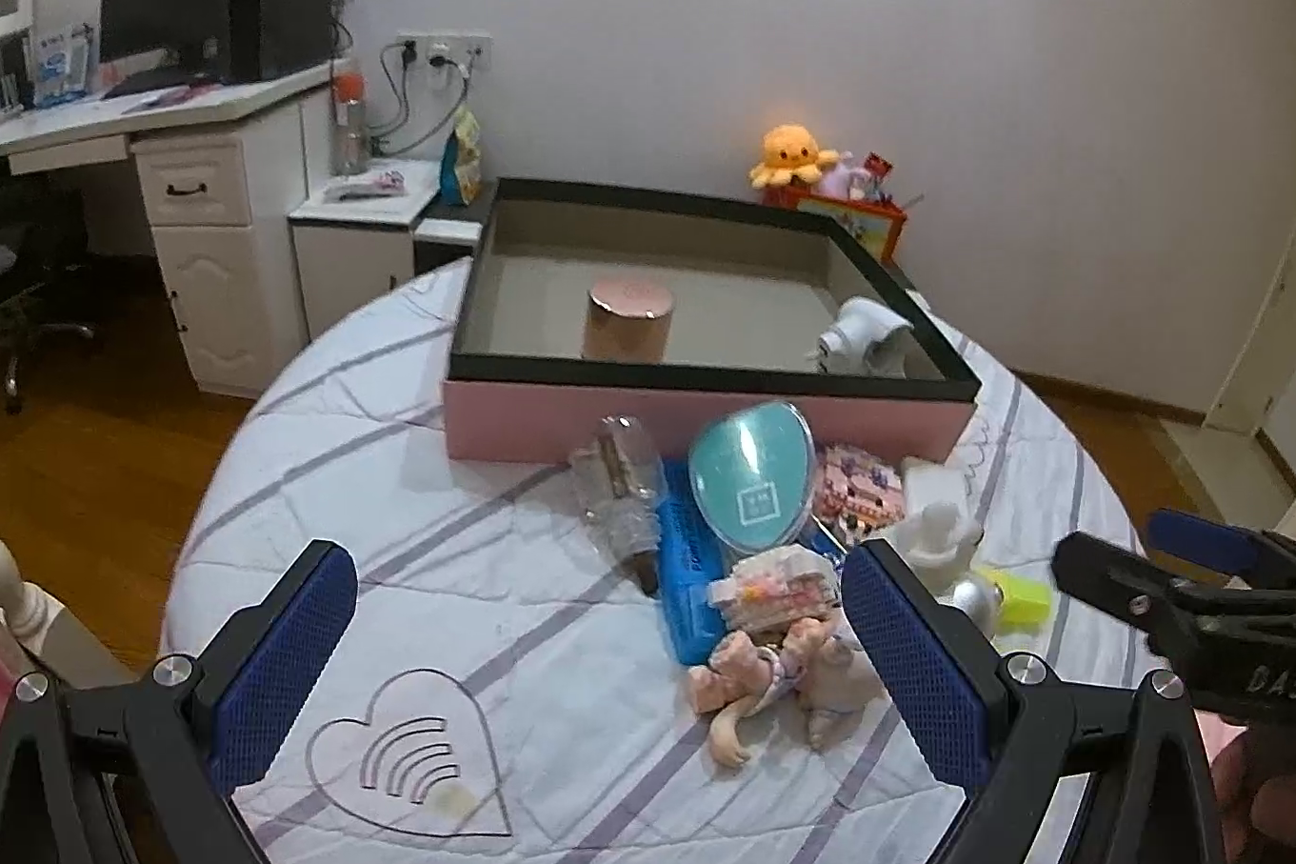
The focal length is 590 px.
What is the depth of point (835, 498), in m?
0.251
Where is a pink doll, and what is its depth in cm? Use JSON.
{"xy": [775, 669], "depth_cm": 17.1}
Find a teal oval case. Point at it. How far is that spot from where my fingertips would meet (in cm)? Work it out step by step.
Where the fingertips would meet: at (592, 528), depth ~ 13.1 cm
Teal oval case: at (751, 478), depth ~ 22.9 cm
Forward = object depth - fingertip depth = 22.9 - 13.1 = 9.8 cm
Right of the fingertips ~ 6.4 cm
Down from the fingertips ~ 0.7 cm
Straight-line distance = sqrt(forward**2 + right**2 + down**2) = sqrt(9.8**2 + 6.4**2 + 0.7**2) = 11.7 cm
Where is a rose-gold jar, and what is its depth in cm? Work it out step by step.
Pixel: (629, 318)
Edge pixels: (585, 318), (671, 325)
Apparent size = sqrt((671 - 585)**2 + (325 - 318)**2) = 86 px
Physical size ~ 4.4 cm
Depth = focal length * physical size / apparent size = 590 * 4.4 / 86 = 30.2 cm
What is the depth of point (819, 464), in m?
0.271
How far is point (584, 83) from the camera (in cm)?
132.1
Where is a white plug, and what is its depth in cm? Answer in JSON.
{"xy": [866, 332], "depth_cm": 32.7}
